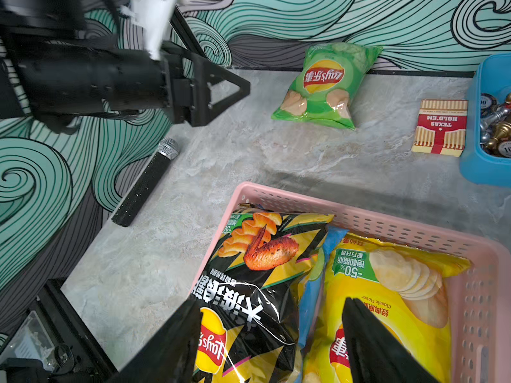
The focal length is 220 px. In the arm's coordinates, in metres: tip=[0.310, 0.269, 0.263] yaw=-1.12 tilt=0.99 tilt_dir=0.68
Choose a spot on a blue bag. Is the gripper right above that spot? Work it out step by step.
Blue bag: pixel (309, 298)
Going straight down, the gripper lands at: (325, 312)
Offset right in the image ~ -0.017 m
Offset up in the image ~ 0.014 m
Image right, in the arm's axes = (cos(yaw), sin(yaw)) = (cos(-1.12), sin(-1.12)) = (0.436, -0.900)
Image up, in the arm's axes = (-sin(yaw), cos(yaw)) = (0.900, 0.436)
Move = offset right * image right + offset up * image up = -0.017 * (0.436, -0.900) + 0.014 * (0.900, 0.436) = (0.005, 0.021) m
Target = tip + move = (0.310, 0.269) + (0.005, 0.021) = (0.315, 0.290) m
Distance to move = sqrt(0.005**2 + 0.021**2) = 0.022 m
Lined up (within 0.02 m)? 0.022 >= 0.02, so no
